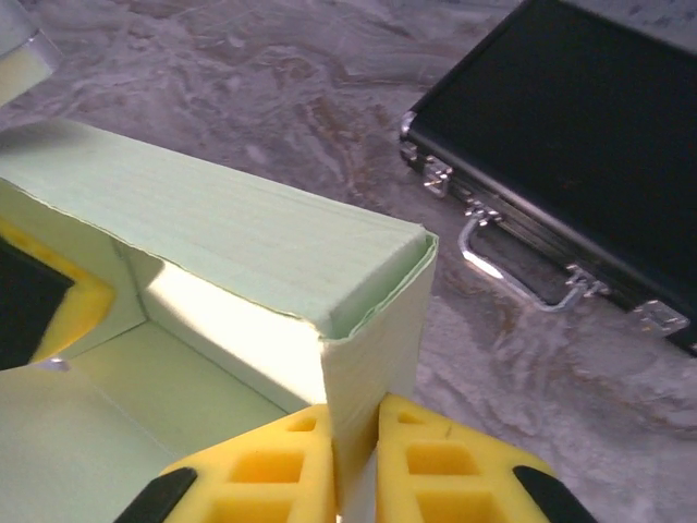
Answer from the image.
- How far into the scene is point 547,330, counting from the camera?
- The distance between the lens and point 547,330 is 336 mm.
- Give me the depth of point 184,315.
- The range from the camera to point 184,315 is 188 mm.
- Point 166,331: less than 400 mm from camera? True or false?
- True
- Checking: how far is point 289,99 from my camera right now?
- The camera is separated from point 289,99 by 470 mm.
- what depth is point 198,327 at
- Looking through the camera, point 198,327 is about 185 mm away.
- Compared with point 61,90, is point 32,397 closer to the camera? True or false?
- True
